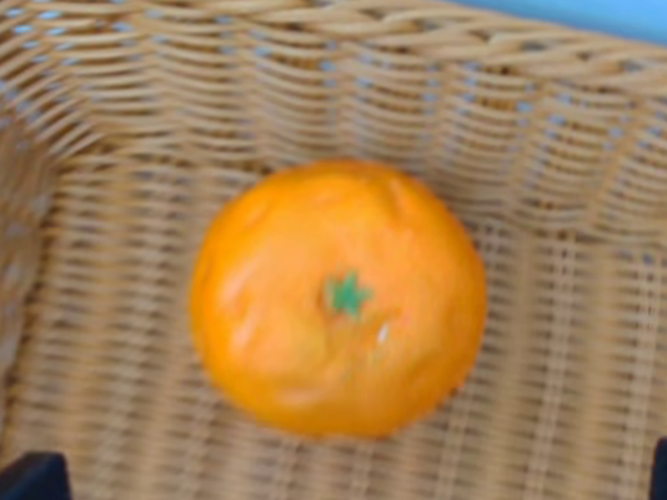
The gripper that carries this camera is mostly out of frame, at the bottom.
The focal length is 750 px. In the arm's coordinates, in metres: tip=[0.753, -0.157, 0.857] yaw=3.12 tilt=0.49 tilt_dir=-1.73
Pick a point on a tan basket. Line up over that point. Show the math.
Tan basket: at (104, 115)
Going straight down, the gripper lands at: (334, 445)
Offset right in the picture ≈ -0.065 m
Offset up in the picture ≈ 0.094 m
Picture right, in the arm's axes = (cos(yaw), sin(yaw)) = (cos(3.12), sin(3.12)) = (-1.000, 0.022)
Picture up, in the arm's axes = (-sin(yaw), cos(yaw)) = (-0.022, -1.000)
Move = offset right · picture right + offset up · picture up = -0.065 · (-1.000, 0.022) + 0.094 · (-0.022, -1.000) = (0.063, -0.095) m
New position = tip + move = (0.753, -0.157) + (0.063, -0.095) = (0.816, -0.252) m
Length of the move = √(0.063² + (-0.095)²) = 0.114 m
Lined up already (within 0.02 m)? 0.114 ≥ 0.02, so no
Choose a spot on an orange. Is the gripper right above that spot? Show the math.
Orange: at (337, 293)
Going straight down, the gripper lands at: (334, 445)
Offset right in the picture ≈ 0.000 m
Offset up in the picture ≈ 0.036 m
Picture right, in the arm's axes = (cos(yaw), sin(yaw)) = (cos(3.12), sin(3.12)) = (-1.000, 0.022)
Picture up, in the arm's axes = (-sin(yaw), cos(yaw)) = (-0.022, -1.000)
Move = offset right · picture right + offset up · picture up = 0.000 · (-1.000, 0.022) + 0.036 · (-0.022, -1.000) = (-0.001, -0.036) m
New position = tip + move = (0.753, -0.157) + (-0.001, -0.036) = (0.752, -0.193) m
Length of the move = √((-0.001)² + (-0.036)²) = 0.036 m
Lined up (within 0.02 m)? 0.036 ≥ 0.02, so no
